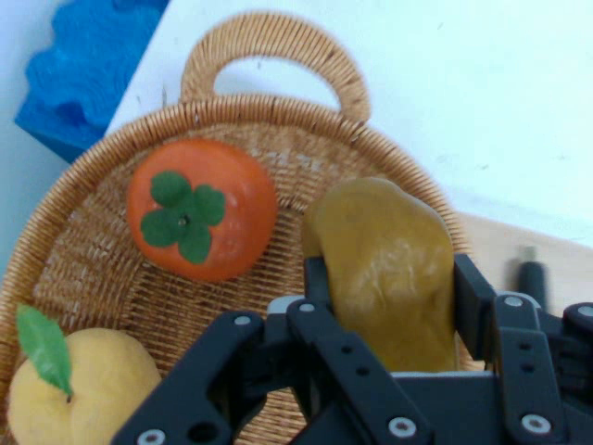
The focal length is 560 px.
Prompt: Give your best guess for how wide the persimmon @ (x=202, y=206) is.
Response: About 86 millimetres

Prompt: depth of the wicker basket @ (x=77, y=266)
Response: About 360 millimetres

Prompt: Give the depth of the brownish-yellow vegetable @ (x=384, y=243) relative to the camera.
Response: About 173 millimetres

Prompt: What's the range from the camera to the persimmon @ (x=202, y=206)?
Response: About 310 millimetres

